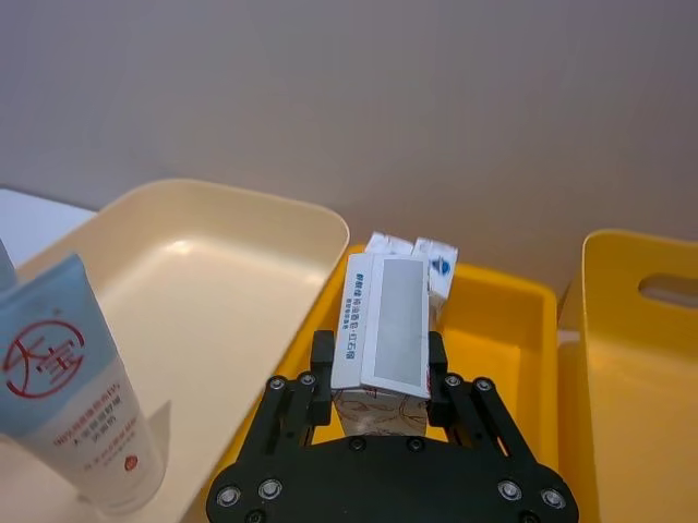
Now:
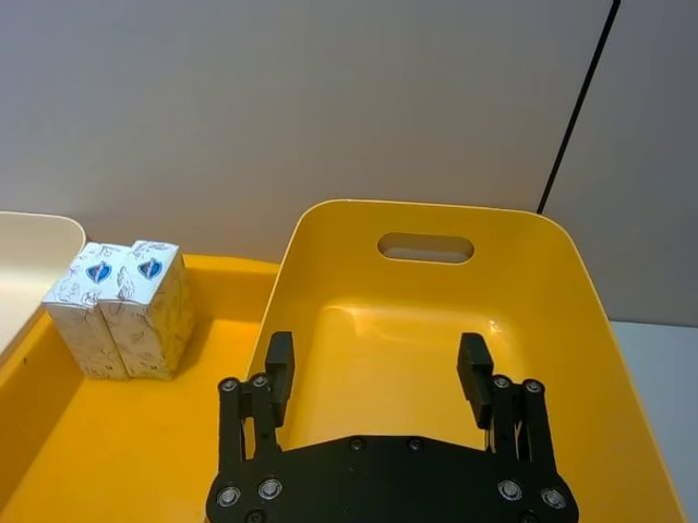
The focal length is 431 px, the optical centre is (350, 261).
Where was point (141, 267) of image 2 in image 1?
[433, 263]
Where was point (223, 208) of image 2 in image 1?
[486, 222]
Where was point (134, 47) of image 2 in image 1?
[479, 65]
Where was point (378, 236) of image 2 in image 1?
[643, 276]
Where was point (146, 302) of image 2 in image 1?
[445, 296]
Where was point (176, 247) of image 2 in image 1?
[455, 251]
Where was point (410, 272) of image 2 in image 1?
[665, 317]
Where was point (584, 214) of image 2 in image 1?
out of view
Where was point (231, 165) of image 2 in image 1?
[518, 182]
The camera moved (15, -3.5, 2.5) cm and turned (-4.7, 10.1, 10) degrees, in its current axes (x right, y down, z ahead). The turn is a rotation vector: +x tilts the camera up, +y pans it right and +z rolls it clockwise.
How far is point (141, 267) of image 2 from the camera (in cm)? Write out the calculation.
Match in image 1: (433, 263)
Lens distortion: small
Corrected for the turn = (433, 263) rotated by (4.7, -10.1, -10) degrees = (353, 220)
Parallax in x = 353 - 141 = 212 px
Pixels from centre = 353 - 350 = 3 px
Depth = (focal length * move right - pixels from centre * move ahead) / parallax = (431 * 15 - 3 * 2.5) / 212 = (6465 - 7.5) / 212 = 6457.5 / 212 = 30.5 cm
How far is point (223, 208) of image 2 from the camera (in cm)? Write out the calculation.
Match in image 1: (486, 222)
Lens distortion: small
Corrected for the turn = (486, 222) rotated by (4.7, -10.1, -10) degrees = (396, 172)
Parallax in x = 396 - 223 = 173 px
Pixels from centre = 396 - 350 = 46 px
Depth = (focal length * move right - pixels from centre * move ahead) / parallax = (431 * 15 - 46 * 2.5) / 173 = (6465 - 115) / 173 = 6350 / 173 = 36.7 cm
